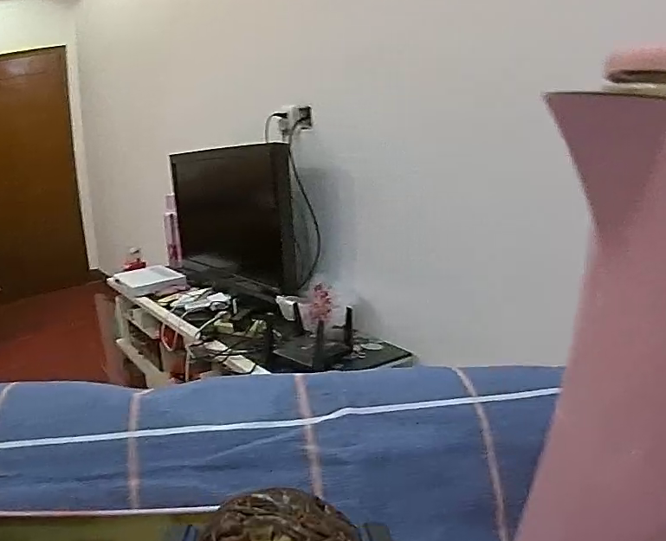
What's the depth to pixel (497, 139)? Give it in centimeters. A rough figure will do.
109 cm

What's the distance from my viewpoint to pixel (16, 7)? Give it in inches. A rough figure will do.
138 in

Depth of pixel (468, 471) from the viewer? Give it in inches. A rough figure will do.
10 in

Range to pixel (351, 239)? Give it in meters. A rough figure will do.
1.51 m

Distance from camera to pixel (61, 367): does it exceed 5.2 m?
no

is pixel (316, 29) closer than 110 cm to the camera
no

